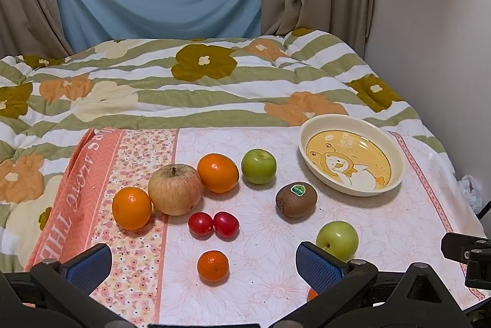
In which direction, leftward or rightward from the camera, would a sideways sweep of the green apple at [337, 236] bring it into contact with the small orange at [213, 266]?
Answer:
leftward
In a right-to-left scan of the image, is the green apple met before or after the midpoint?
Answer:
before
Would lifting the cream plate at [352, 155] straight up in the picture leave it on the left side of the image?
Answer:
no
